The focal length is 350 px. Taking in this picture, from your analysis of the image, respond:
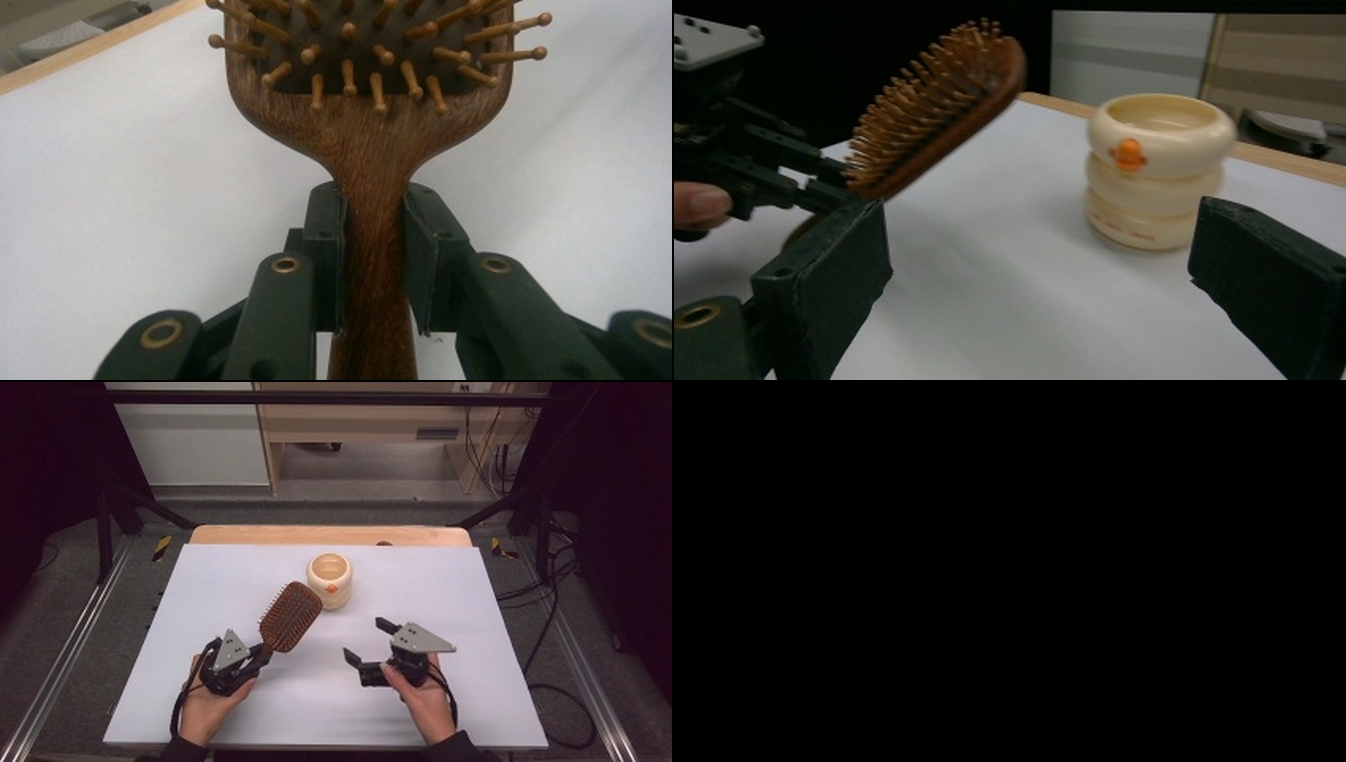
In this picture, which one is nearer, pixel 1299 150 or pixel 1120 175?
pixel 1120 175

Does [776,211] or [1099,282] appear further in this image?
[776,211]

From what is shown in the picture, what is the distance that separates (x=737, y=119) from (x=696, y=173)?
49 mm

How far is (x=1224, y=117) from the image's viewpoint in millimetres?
237

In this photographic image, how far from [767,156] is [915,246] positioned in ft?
0.420

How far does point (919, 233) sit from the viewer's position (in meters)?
0.312

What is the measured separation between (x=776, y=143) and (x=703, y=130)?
3.8 centimetres

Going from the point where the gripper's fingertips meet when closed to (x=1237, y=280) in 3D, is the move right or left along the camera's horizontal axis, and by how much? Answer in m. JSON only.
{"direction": "right", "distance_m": 0.045}

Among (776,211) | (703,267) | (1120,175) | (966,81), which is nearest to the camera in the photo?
(966,81)

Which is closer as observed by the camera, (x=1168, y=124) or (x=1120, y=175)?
(x=1120, y=175)

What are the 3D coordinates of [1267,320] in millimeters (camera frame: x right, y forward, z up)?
(55, 73, -28)

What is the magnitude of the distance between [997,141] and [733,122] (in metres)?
0.294

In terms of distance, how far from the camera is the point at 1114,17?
141.4 cm

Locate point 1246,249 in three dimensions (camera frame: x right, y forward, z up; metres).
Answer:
(0.054, 0.078, -0.014)

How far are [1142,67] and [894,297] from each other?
1458 mm

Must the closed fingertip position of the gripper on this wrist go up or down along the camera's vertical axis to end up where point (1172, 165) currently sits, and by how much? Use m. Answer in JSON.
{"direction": "up", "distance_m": 0.022}

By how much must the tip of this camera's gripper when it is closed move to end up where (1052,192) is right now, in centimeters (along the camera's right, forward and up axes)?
(3.5, 24.0, 0.4)

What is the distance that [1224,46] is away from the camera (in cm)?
121.4

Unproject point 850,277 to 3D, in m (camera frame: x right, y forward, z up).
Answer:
(-0.035, 0.076, -0.019)

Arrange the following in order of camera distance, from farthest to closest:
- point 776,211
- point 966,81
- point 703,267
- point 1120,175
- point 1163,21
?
point 1163,21
point 776,211
point 703,267
point 1120,175
point 966,81

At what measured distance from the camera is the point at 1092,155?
27.7 centimetres

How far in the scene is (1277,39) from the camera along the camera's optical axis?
1.109 m

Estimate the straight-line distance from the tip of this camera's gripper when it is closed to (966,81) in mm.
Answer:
96

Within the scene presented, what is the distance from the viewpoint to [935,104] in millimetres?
184

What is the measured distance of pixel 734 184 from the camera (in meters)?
0.199

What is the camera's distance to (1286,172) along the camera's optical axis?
15.02 inches
